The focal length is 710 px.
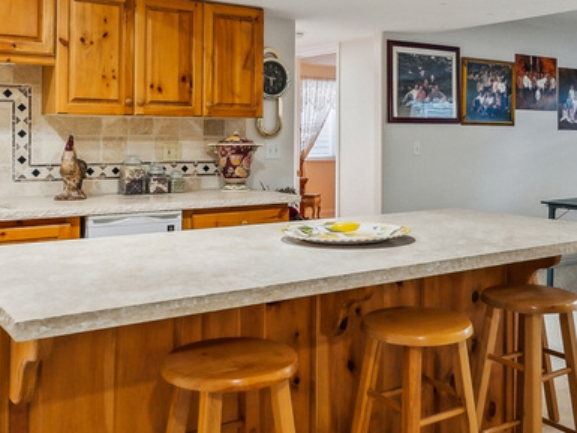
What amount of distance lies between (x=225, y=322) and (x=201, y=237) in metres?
0.48

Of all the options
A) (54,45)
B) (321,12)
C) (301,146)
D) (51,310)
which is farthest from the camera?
(301,146)

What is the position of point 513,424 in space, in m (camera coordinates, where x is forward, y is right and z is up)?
(2.43, 0.78, -0.71)

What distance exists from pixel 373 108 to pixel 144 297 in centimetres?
440

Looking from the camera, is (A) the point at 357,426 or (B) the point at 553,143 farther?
(B) the point at 553,143

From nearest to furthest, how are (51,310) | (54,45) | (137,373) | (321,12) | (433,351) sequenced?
(51,310)
(137,373)
(433,351)
(54,45)
(321,12)

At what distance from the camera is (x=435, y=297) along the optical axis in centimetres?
240

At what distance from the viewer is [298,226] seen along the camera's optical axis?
2.55 meters

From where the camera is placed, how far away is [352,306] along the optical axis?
2217 mm

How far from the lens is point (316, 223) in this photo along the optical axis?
2595 mm

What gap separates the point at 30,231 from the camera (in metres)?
3.35

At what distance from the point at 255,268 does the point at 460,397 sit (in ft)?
2.22

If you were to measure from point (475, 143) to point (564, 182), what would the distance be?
51.5 inches

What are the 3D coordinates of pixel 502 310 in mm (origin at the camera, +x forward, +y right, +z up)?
(2465, 762, -329)

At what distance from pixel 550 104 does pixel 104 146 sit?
14.5 feet

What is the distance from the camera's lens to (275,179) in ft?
16.0

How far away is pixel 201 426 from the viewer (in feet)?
5.39

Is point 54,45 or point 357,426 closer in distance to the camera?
point 357,426

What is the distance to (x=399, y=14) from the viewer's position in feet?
15.2

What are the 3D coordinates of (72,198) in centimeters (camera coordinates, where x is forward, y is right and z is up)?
(378, -109, 11)

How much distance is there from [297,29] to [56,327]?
446 cm

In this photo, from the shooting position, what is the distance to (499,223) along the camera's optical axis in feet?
8.63

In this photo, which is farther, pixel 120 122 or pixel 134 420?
pixel 120 122
